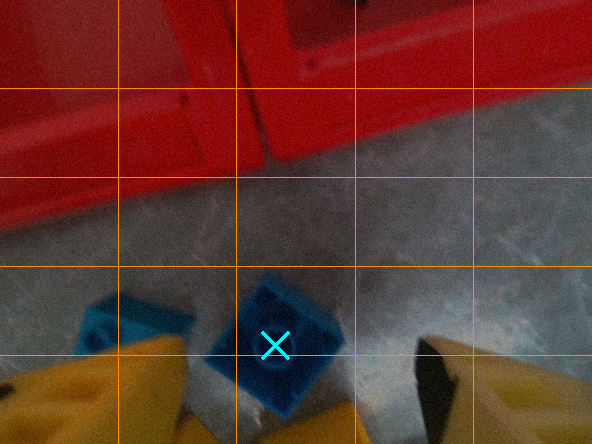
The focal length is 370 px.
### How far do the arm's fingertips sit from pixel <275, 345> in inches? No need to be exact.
1 in

